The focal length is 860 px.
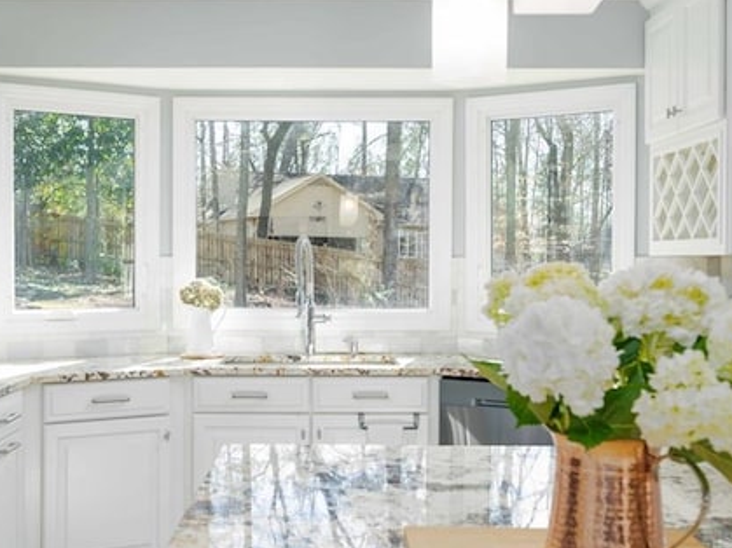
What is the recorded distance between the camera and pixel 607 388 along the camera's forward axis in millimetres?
936

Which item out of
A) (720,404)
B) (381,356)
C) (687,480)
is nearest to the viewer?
(720,404)

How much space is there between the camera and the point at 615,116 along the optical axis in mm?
3963

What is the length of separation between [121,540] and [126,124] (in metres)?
1.91

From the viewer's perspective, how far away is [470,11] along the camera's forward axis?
5.33 ft

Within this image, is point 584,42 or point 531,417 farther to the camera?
point 584,42

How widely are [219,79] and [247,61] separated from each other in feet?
0.92

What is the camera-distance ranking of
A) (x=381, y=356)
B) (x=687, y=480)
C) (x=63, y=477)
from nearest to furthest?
(x=687, y=480), (x=63, y=477), (x=381, y=356)

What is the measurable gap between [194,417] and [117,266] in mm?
945

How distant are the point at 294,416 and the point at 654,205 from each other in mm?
1747

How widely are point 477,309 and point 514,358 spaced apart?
10.4 feet

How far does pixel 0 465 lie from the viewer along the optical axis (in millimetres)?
2918

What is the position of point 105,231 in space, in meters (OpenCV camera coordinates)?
(-1.24, -0.20, 3.99)

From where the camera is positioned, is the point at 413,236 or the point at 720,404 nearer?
the point at 720,404

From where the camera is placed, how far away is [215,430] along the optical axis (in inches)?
138

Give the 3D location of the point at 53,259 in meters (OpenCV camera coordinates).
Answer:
(-1.45, -0.07, 3.89)

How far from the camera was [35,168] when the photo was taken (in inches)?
152

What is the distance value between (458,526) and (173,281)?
291 centimetres

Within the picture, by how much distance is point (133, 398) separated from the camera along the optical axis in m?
3.40

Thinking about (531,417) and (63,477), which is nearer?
(531,417)

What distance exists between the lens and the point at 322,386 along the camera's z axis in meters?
3.55

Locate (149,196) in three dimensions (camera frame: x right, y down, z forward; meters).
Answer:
(-1.04, -0.37, 4.05)

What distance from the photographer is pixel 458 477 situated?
5.70 ft
